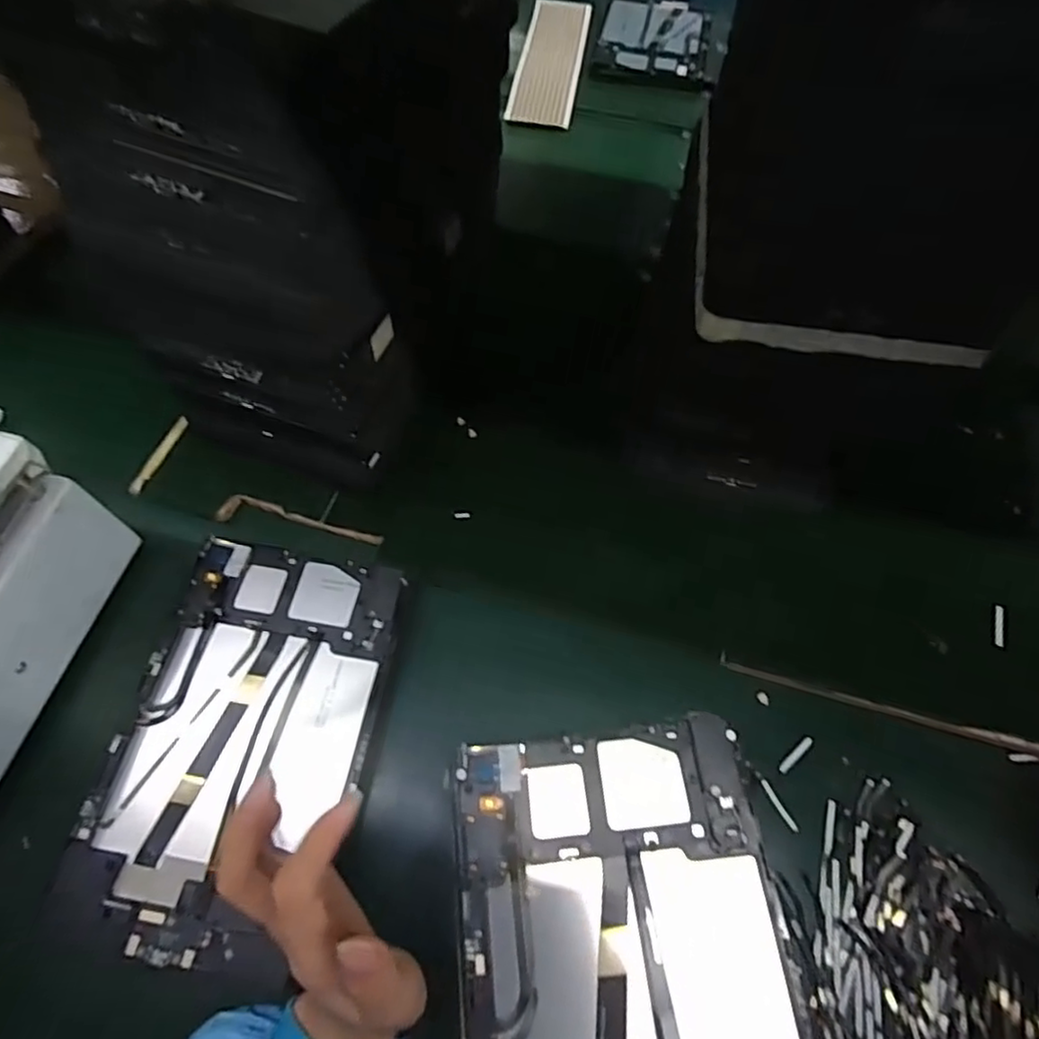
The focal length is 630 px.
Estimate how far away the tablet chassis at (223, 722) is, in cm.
39.6
